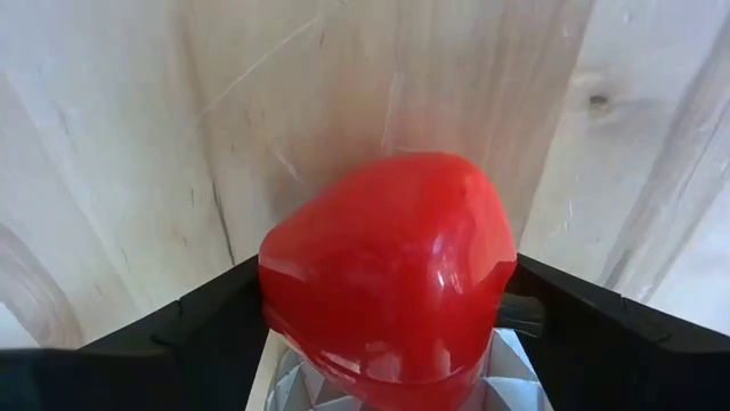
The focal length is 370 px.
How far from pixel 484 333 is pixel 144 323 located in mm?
65

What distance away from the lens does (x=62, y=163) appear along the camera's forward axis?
0.097 metres

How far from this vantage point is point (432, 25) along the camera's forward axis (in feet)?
0.269

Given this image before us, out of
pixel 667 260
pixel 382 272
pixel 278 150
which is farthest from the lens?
pixel 667 260

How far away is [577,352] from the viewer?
75 millimetres

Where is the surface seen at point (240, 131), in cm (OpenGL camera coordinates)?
(-3.1, 1.8, -9.4)

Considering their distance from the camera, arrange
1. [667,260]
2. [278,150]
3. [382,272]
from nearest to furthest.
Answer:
[382,272] → [278,150] → [667,260]

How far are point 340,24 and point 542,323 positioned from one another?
8.1 cm

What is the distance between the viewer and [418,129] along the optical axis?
0.096 m

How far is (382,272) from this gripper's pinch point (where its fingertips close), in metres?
0.039

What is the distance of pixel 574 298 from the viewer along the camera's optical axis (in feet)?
0.250

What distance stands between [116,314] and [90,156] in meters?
0.066

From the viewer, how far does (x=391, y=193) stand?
0.078m

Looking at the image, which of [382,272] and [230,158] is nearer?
[382,272]

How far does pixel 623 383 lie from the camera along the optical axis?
65 millimetres

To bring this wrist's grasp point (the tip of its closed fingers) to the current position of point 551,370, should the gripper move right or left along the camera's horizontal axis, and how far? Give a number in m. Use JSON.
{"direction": "right", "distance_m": 0.032}

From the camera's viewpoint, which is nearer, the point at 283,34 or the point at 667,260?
the point at 283,34

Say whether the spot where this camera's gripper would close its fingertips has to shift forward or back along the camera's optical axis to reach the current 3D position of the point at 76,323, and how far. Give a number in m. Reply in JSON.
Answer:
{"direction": "forward", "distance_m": 0.026}

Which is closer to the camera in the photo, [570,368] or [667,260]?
[570,368]

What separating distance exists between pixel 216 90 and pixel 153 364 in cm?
6.2

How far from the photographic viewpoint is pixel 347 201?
3.20 inches

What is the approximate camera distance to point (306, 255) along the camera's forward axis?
0.264ft

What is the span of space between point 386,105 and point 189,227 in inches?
2.69

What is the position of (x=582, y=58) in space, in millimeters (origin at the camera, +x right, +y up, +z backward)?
(52, 35, -88)

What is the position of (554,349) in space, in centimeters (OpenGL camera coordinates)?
(4.3, -3.3, -8.3)

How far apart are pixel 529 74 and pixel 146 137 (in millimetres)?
96

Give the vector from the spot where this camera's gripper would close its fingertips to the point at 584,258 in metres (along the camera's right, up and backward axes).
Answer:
(0.066, 0.000, -0.018)
